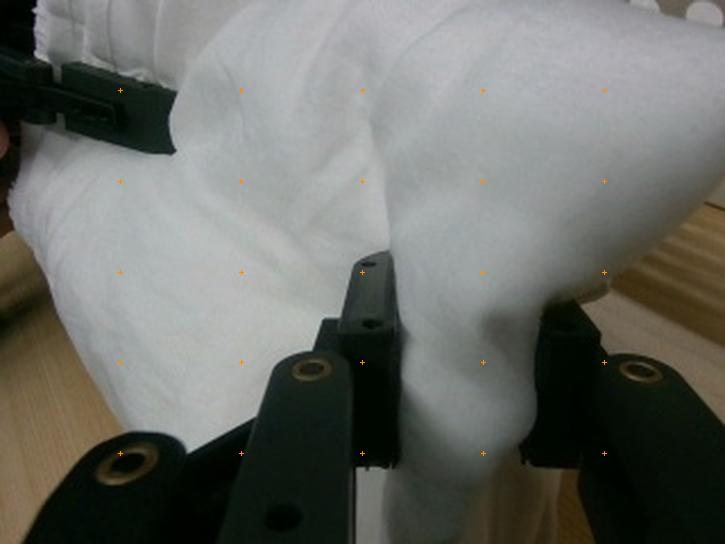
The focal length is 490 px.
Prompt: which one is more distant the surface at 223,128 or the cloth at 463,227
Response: surface at 223,128

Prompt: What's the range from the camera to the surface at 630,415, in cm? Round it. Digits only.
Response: 6

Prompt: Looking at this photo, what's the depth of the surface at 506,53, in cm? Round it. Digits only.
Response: 7

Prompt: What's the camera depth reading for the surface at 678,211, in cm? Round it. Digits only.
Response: 7

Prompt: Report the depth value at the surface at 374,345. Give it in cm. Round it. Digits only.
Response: 7

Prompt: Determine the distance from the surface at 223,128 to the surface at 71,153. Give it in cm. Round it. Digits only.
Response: 7

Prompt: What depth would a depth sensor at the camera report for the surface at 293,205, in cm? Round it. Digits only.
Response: 13

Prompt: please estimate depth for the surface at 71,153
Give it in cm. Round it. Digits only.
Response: 19

